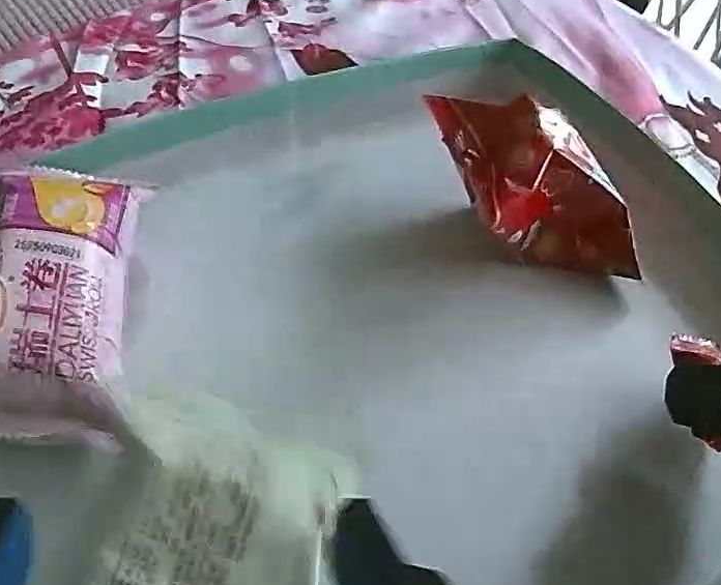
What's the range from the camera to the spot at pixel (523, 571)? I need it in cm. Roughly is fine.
Maybe 16 centimetres.
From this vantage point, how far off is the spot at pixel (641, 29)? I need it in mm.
Looks like 395 millimetres.
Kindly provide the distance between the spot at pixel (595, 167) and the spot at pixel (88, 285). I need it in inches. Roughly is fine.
Around 7 inches, point to point.
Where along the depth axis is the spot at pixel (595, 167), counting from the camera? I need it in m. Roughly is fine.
That's 0.21 metres.
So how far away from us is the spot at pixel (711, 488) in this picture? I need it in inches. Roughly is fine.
About 7 inches.
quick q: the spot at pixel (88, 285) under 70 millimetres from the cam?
Nope
